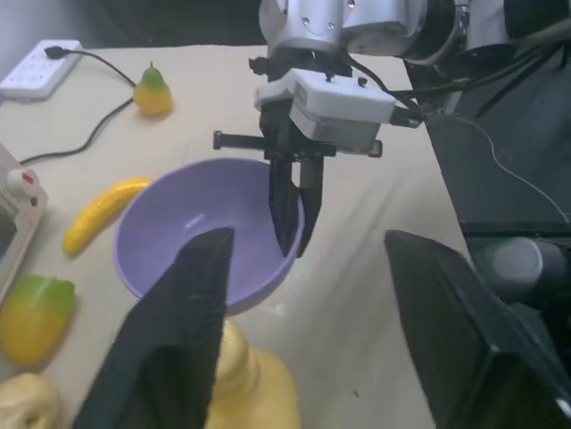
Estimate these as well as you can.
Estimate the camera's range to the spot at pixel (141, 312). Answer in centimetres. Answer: 6.6
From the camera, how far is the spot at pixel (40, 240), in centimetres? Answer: 45.2
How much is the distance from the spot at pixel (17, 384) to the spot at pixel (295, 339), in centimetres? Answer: 25.1
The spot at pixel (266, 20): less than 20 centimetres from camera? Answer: no
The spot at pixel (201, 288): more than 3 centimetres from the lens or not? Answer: yes
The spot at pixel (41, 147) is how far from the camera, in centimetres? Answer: 56.7
